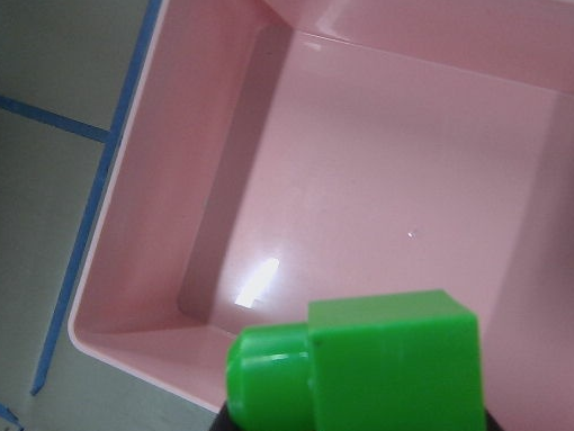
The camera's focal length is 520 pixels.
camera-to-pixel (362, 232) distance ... 359 mm
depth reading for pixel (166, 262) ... 366 mm
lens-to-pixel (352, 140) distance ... 365 mm
